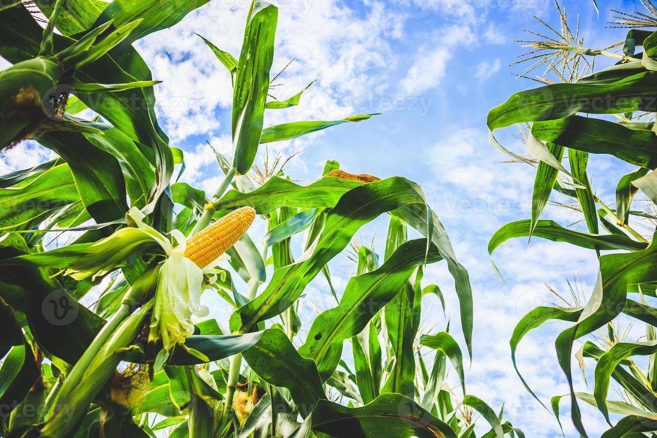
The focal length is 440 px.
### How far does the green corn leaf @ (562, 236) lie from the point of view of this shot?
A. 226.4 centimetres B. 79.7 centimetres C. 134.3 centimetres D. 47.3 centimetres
C

